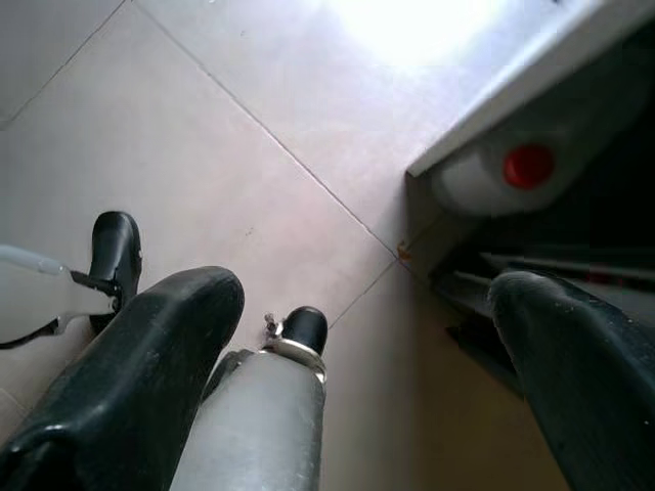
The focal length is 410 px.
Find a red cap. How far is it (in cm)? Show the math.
Pixel: (513, 169)
Edge pixels: (504, 166), (554, 166)
Span in the image = 554 - 504 = 50 px
Actual span ≈ 4.5 cm
Depth = focal length * actual span / span in the image = 410 * 4.5 / 50 = 36.9 cm
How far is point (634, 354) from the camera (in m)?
0.063
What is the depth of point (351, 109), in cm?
64.7
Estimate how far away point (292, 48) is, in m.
0.652
